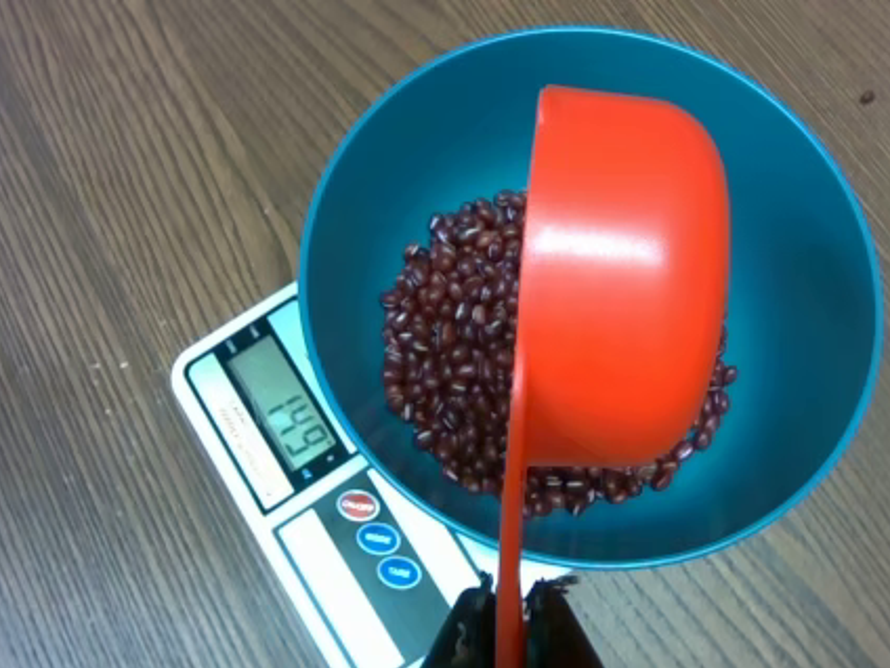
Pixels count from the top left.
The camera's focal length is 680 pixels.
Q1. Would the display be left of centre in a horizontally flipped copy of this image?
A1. no

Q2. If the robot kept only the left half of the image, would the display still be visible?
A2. yes

